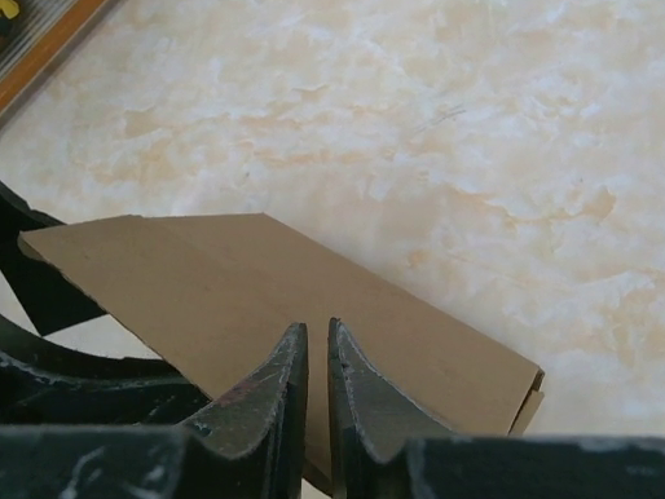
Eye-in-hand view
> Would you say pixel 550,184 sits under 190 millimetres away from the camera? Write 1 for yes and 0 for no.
0
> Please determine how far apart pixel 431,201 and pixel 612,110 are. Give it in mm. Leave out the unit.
126
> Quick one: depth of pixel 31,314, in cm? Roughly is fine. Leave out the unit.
25
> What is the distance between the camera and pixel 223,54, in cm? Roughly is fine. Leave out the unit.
42
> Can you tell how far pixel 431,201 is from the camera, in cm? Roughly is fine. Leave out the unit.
33
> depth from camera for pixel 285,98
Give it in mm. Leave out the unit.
390
